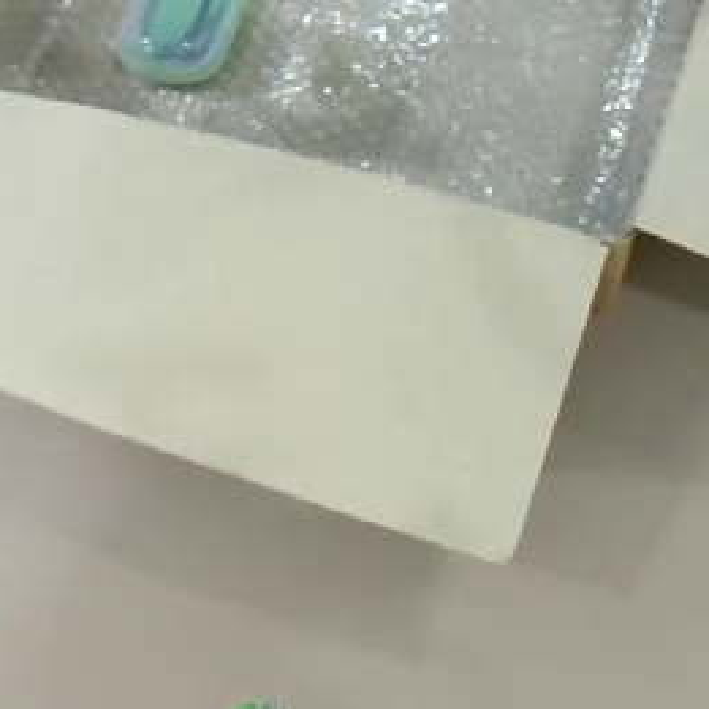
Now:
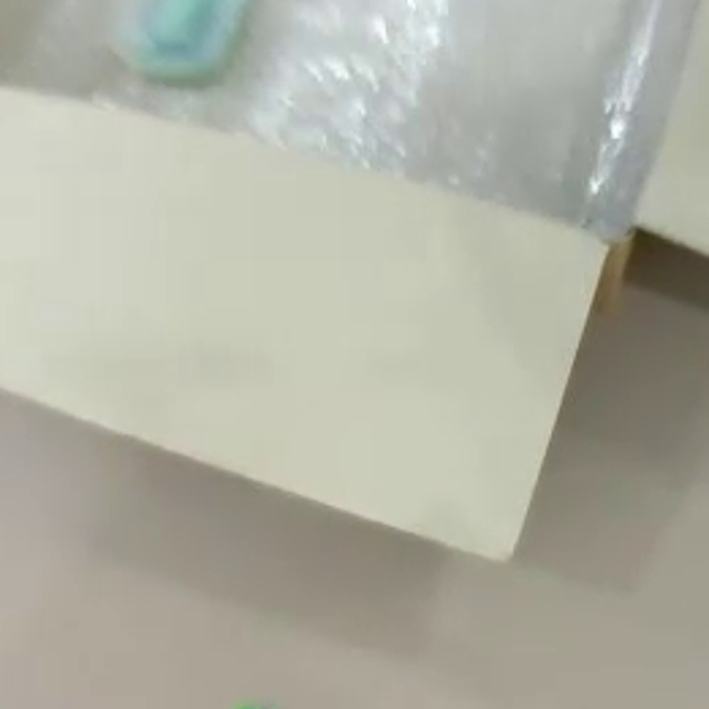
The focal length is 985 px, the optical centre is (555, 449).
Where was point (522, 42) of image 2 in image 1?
[522, 45]
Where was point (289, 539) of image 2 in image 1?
[290, 540]
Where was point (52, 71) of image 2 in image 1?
[55, 75]
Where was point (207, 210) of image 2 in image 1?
[209, 213]
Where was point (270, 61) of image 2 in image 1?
[271, 64]
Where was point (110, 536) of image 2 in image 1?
[112, 537]
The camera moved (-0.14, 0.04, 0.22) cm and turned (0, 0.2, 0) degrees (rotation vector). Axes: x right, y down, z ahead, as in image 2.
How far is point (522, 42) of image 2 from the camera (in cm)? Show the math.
In image 1: (522, 45)
Lens distortion: too large to triangulate
Depth by eye ~ 46.4 cm
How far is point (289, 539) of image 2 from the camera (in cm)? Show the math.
In image 1: (290, 540)
Lens distortion: too large to triangulate
Depth by eye ~ 44.5 cm
